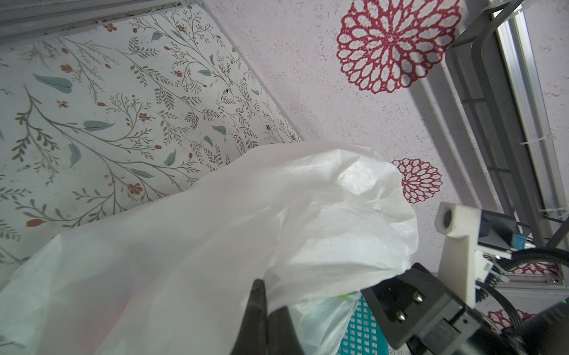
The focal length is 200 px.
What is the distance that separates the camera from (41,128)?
22.2 centimetres

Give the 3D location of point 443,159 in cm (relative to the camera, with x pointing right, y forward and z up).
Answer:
(44.8, 50.5, 3.9)

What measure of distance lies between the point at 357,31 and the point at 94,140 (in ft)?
1.637

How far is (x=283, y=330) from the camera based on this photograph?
0.066 metres

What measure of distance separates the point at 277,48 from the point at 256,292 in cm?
53.5

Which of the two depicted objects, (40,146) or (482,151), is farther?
(482,151)

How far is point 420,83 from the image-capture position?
0.427 meters

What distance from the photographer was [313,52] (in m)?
0.468

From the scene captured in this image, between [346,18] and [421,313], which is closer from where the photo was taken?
[421,313]

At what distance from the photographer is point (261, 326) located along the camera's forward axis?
0.065 m

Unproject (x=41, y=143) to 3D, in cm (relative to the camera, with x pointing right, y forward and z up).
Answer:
(-25.0, 21.9, 3.4)

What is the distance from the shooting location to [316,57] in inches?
18.55

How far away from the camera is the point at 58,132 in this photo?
0.231m

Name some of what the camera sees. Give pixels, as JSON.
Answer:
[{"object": "plastic bag", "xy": [215, 245]}]

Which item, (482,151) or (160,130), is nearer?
(160,130)

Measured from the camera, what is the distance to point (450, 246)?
0.622 ft

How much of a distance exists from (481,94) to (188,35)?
1.719 feet

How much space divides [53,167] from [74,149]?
2.7 centimetres
